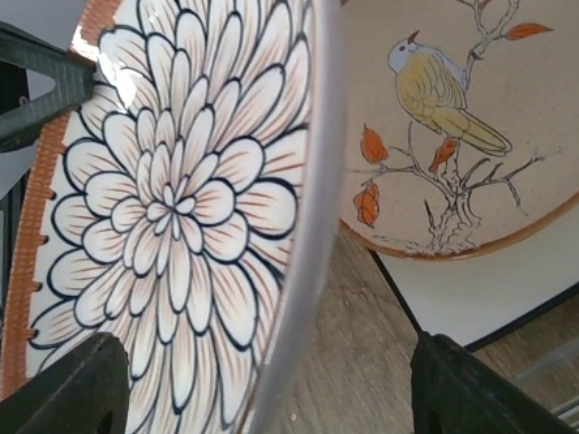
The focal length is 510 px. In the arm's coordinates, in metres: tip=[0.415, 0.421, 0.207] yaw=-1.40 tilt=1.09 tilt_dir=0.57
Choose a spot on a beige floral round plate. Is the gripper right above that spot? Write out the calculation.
Beige floral round plate: at (179, 219)
Where the gripper would land: (505, 422)
Gap right in the image ≈ -0.052 m
Gap up in the image ≈ 0.054 m
Image right, in the arm's axes = (cos(yaw), sin(yaw)) = (cos(-1.40), sin(-1.40)) = (0.170, -0.985)
Image up, in the arm's axes = (-sin(yaw), cos(yaw)) = (0.985, 0.170)
Move = gap right · image right + gap up · image up = -0.052 · (0.170, -0.985) + 0.054 · (0.985, 0.170) = (0.044, 0.060) m
New position = tip + move = (0.415, 0.421) + (0.044, 0.060) = (0.459, 0.481) m
Length of the move = √(0.044² + 0.060²) = 0.074 m
Lined up (within 0.02 m)? 0.074 ≥ 0.02, so no
